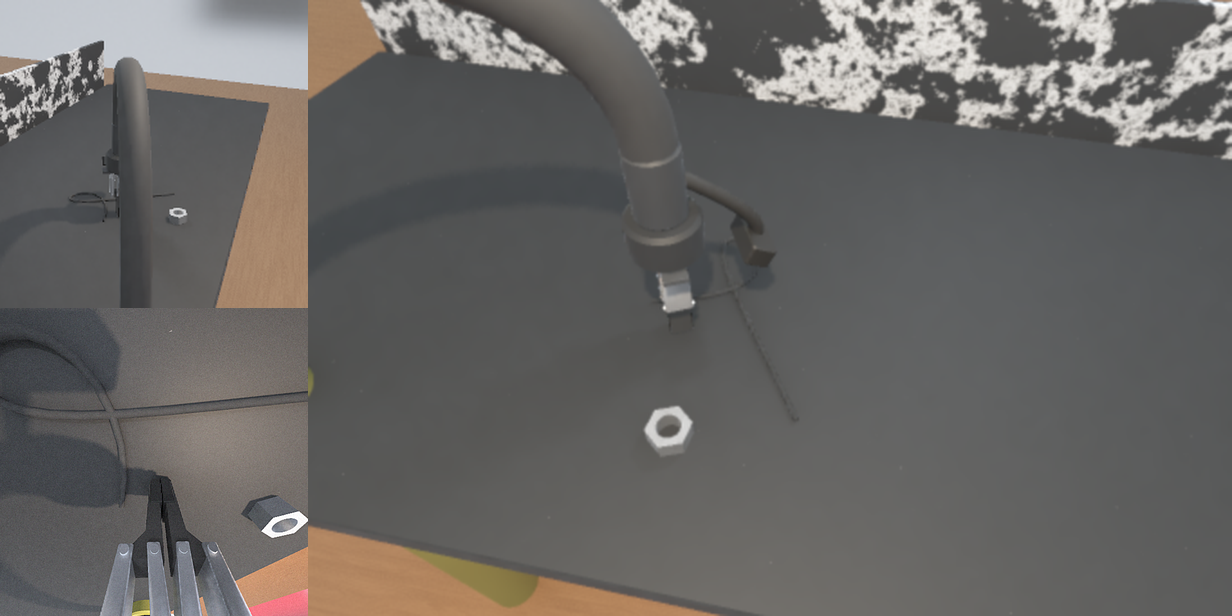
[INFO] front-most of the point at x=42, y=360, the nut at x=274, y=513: the point at x=42, y=360
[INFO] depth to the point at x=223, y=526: 151 millimeters
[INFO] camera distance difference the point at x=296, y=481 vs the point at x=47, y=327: 52 millimeters
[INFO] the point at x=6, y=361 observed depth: 71 millimeters
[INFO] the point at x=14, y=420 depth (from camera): 87 millimeters
